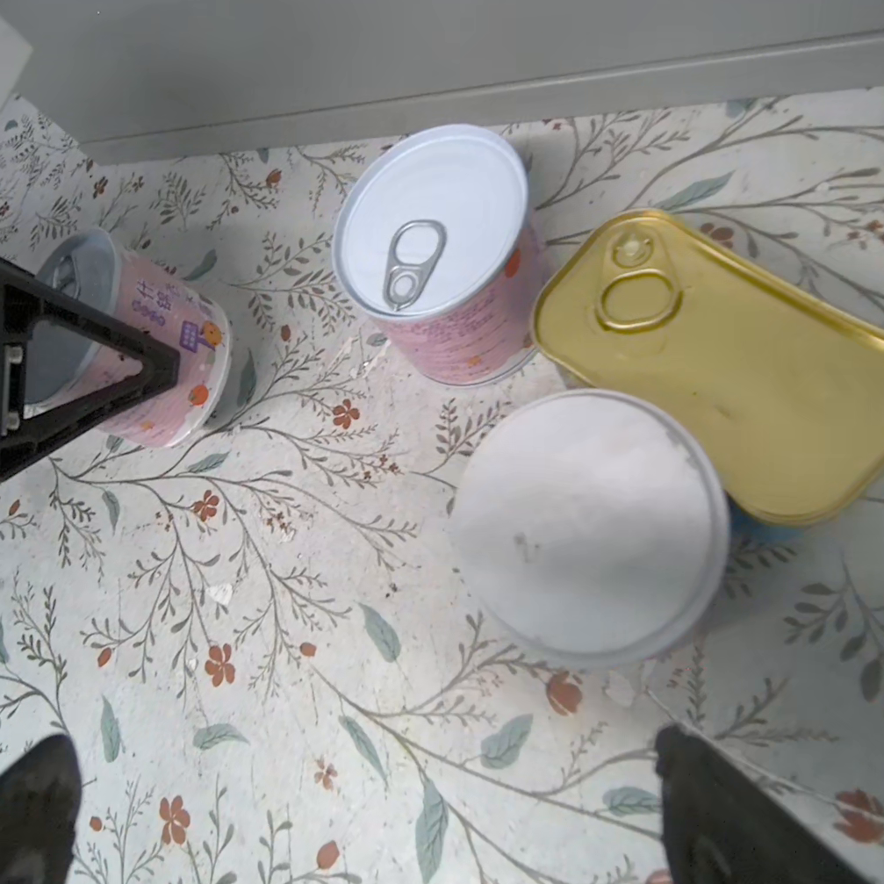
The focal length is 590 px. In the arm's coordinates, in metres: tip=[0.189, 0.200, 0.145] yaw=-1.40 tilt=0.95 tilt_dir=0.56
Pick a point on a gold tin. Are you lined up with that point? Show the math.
Gold tin: pixel (804, 396)
Going straight down, the gripper lands at: (545, 726)
Gap right in the picture ≈ 0.087 m
Gap up in the picture ≈ 0.077 m
Picture right, in the arm's axes = (cos(yaw), sin(yaw)) = (cos(-1.40), sin(-1.40)) = (0.170, -0.985)
Picture up, in the arm's axes = (-sin(yaw), cos(yaw)) = (0.985, 0.170)
Move = gap right × picture right + gap up × picture up = 0.087 × (0.170, -0.985) + 0.077 × (0.985, 0.170) = (0.091, -0.073) m
Goal = tip + move = (0.189, 0.200) + (0.091, -0.073) = (0.280, 0.127) m
Length of the move = √(0.091² + (-0.073)²) = 0.117 m
Lined up (within 0.02 m)? 0.117 ≥ 0.02, so no
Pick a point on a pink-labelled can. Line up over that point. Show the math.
Pink-labelled can: pixel (442, 264)
Going straight down, the gripper lands at: (545, 726)
Gap right in the picture ≈ -0.006 m
Gap up in the picture ≈ 0.140 m
Picture right, in the arm's axes = (cos(yaw), sin(yaw)) = (cos(-1.40), sin(-1.40)) = (0.170, -0.985)
Picture up, in the arm's axes = (-sin(yaw), cos(yaw)) = (0.985, 0.170)
Move = gap right × picture right + gap up × picture up = -0.006 × (0.170, -0.985) + 0.140 × (0.985, 0.170) = (0.137, 0.030) m
Goal = tip + move = (0.189, 0.200) + (0.137, 0.030) = (0.326, 0.230) m
Length of the move = √(0.137² + 0.030²) = 0.140 m
Lined up to begin with (within 0.02 m)? 0.140 ≥ 0.02, so no
